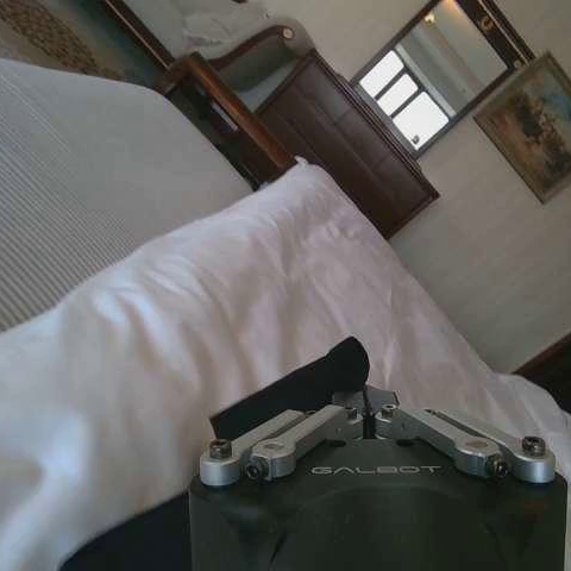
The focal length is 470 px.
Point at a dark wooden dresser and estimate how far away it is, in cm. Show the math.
Position in the image: (314, 113)
Edge pixels: (283, 82), (415, 214)
Size in the image = √((415 - 283)² + (214 - 82)²) = 187 px
Actual size ≈ 113.7 cm
Depth = focal length × actual size / size in the image = 470 × 113.7 / 187 = 285.8 cm
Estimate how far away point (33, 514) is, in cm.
19.9
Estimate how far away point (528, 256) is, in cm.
349.7
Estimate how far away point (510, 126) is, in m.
3.215
